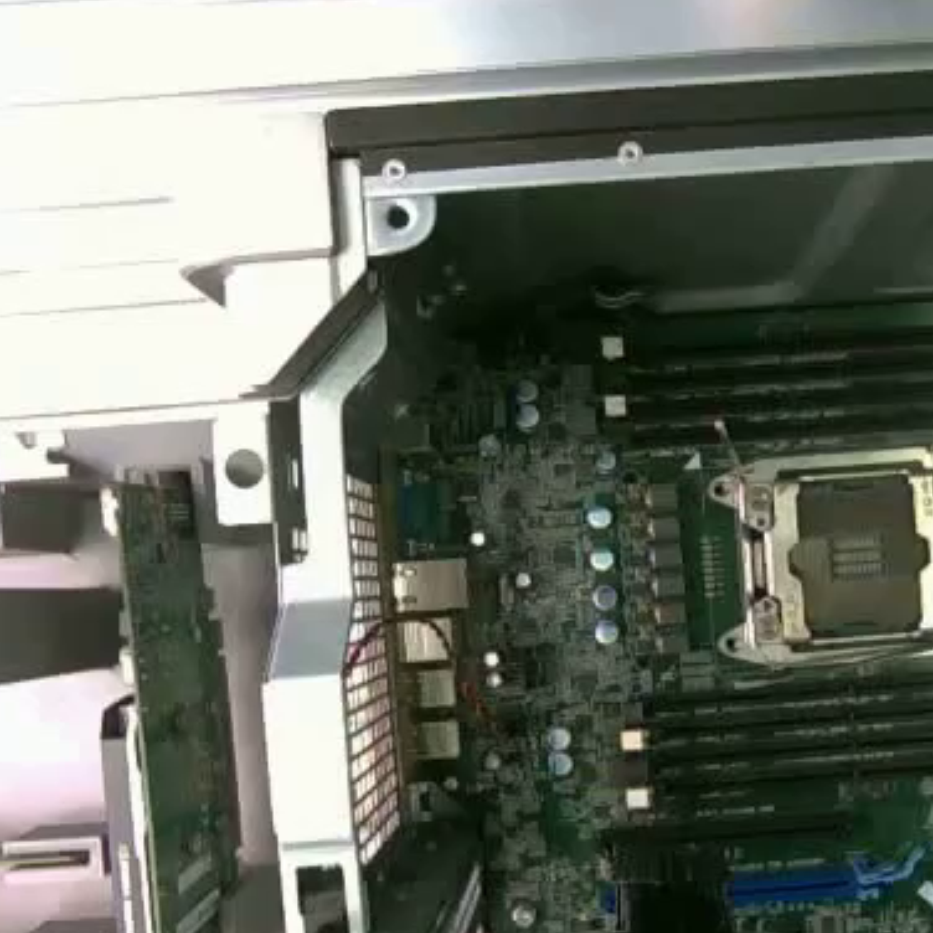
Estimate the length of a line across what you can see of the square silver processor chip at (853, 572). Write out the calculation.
Real span ≈ 7.4 cm
Opposite edges: (845, 452), (860, 655)
Span in the image = √((860 − 845)² + (655 − 452)²) = 204 px
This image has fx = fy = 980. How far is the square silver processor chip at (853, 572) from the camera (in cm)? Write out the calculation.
Depth = focal length × real span ÷ span in the image = 980 × 7.4 ÷ 204 = 35.5 cm
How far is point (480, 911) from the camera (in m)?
0.337
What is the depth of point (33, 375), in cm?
24.9
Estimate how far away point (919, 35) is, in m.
0.203
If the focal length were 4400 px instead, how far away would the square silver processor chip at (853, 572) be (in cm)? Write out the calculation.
Depth = focal length × real span ÷ span in the image = 4400 × 7.4 ÷ 204 = 159.6 cm
